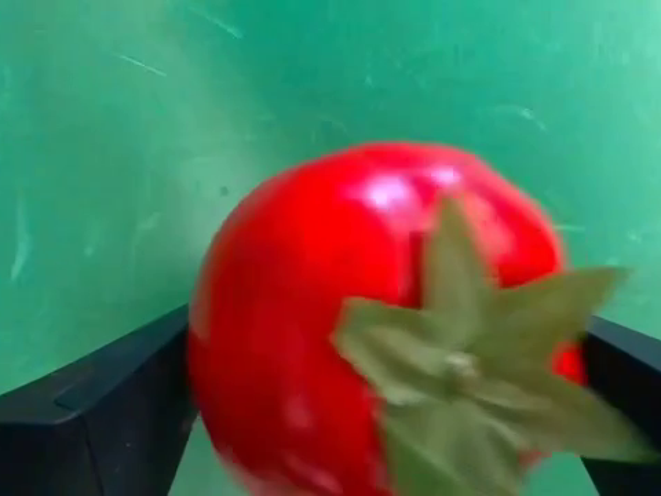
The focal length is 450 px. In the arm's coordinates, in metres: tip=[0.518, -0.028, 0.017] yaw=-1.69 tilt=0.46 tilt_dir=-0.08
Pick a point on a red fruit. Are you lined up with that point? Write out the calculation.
Red fruit: pixel (317, 243)
Spot straight below the gripper: (384, 325)
Error right in the picture ≈ -0.013 m
Error up in the picture ≈ 0.016 m
Picture right, in the arm's axes = (cos(yaw), sin(yaw)) = (cos(-1.69), sin(-1.69)) = (-0.119, -0.993)
Picture up, in the arm's axes = (-sin(yaw), cos(yaw)) = (0.993, -0.119)
Move = error right × picture right + error up × picture up = -0.013 × (-0.119, -0.993) + 0.016 × (0.993, -0.119) = (0.017, 0.011) m
Goal = tip + move = (0.518, -0.028) + (0.017, 0.011) = (0.535, -0.017) m
Distance to move = √(0.017² + 0.011²) = 0.02025 m
Lined up (within 0.02 m)? 0.02025 ≥ 0.02, so no
